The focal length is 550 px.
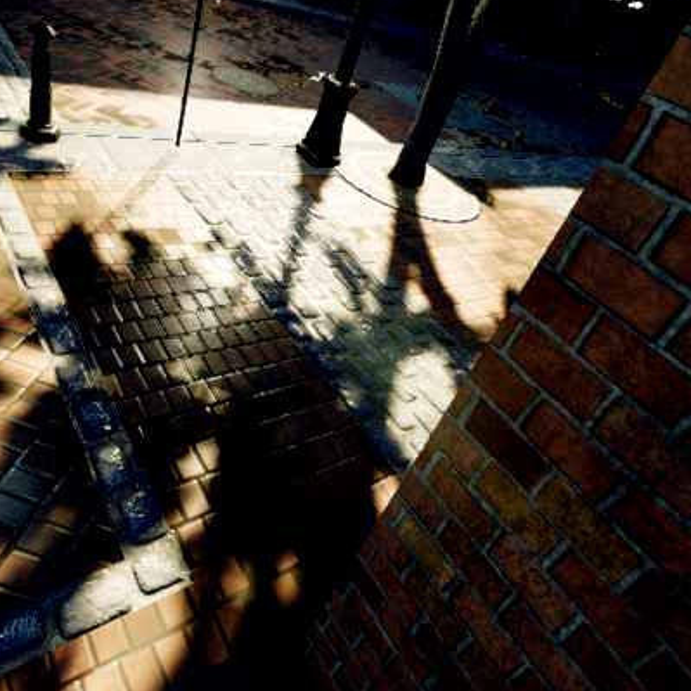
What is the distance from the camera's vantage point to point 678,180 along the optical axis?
2.86 feet

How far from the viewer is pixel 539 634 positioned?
1.26 m

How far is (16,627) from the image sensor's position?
1894 mm

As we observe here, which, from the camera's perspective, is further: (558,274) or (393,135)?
(393,135)

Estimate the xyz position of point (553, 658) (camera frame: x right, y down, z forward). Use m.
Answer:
(0.44, 0.66, 1.24)

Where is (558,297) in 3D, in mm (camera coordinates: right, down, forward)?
(406, -96, 1064)

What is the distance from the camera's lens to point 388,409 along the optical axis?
330cm

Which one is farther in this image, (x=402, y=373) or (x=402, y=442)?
(x=402, y=373)

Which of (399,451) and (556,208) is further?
(556,208)

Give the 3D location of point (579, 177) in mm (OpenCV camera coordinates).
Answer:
(3844, -2791, 9033)

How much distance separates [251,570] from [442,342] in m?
2.22

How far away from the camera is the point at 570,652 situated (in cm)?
120

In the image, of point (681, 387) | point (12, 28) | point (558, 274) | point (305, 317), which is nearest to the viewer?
point (681, 387)

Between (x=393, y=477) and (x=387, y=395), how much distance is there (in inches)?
22.6

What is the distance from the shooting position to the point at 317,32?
12454 millimetres

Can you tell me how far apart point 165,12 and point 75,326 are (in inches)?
345

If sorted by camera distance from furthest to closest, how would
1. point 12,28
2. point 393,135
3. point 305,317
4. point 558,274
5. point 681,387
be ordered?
1. point 393,135
2. point 12,28
3. point 305,317
4. point 558,274
5. point 681,387

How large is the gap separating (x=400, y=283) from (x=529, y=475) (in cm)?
341

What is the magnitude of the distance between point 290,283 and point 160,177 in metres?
1.63

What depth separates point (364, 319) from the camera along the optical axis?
12.8 ft

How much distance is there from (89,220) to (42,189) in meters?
0.47

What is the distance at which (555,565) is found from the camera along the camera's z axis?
1191mm

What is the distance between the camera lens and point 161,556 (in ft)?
7.30
